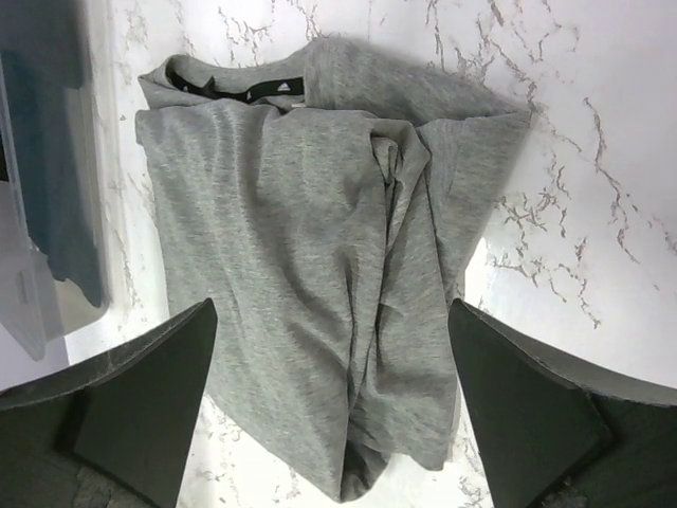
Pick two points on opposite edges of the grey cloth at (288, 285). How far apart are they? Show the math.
True size ≈ 26.0 cm
Opposite edges: (251, 434), (349, 42)
Apparent size = sqrt((349 - 251)^2 + (434 - 42)^2) = 404 px
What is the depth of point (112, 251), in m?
0.486
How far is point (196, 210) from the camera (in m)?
0.283
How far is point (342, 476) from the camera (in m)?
0.250
